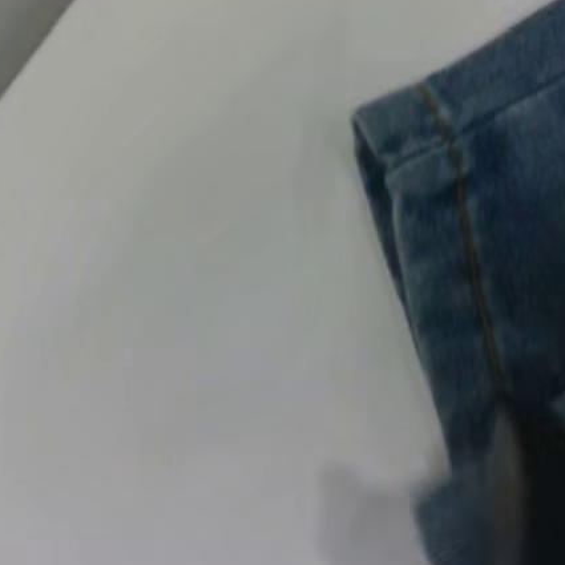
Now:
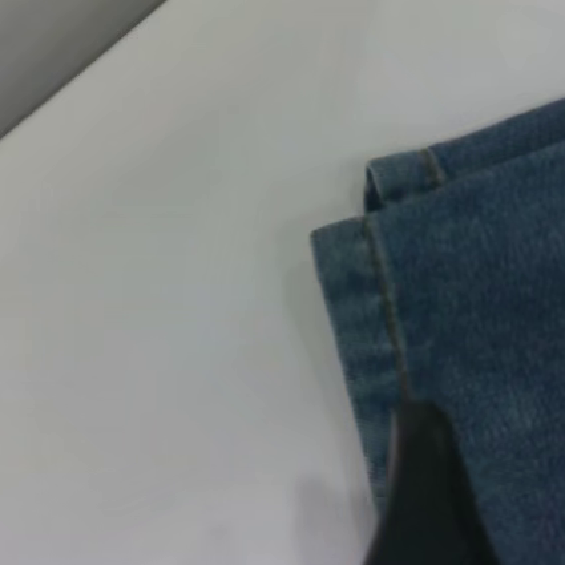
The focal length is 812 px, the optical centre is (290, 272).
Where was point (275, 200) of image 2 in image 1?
[267, 158]
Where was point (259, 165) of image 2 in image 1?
[242, 122]
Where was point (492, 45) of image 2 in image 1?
out of view
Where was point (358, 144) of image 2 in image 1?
[351, 74]
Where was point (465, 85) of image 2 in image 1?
out of view
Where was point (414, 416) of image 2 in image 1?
on the gripper
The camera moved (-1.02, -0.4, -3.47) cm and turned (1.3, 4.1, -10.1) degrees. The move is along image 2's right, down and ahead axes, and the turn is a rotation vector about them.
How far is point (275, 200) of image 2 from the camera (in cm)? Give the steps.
Match in image 1: (267, 158)
Lens distortion: small
Without the rotation = (267, 158) rotated by (-1.3, -4.1, 10.1) degrees = (228, 169)
Disparity in x = 228 − 275 = -47 px
Pixels from centre = 228 − 290 = -62 px
Depth = (focal length × move right − pixels from centre × move ahead) ÷ disparity = (812 × (-1.02) − (-62) × (-3.47)) ÷ (-47) = (-828.24 − 215.14) ÷ (-47) = -1043.38 ÷ (-47) = 22.2 cm
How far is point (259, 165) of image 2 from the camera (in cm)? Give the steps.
Match in image 1: (242, 122)
Lens distortion: small
Without the rotation = (242, 122) rotated by (-1.3, -4.1, 10.1) degrees = (210, 129)
Disparity in x = 210 − 259 = -49 px
Pixels from centre = 210 − 290 = -80 px
Depth = (focal length × move right − pixels from centre × move ahead) ÷ disparity = (812 × (-1.02) − (-80) × (-3.47)) ÷ (-49) = (-828.24 − 277.6) ÷ (-49) = -1105.84 ÷ (-49) = 22.6 cm
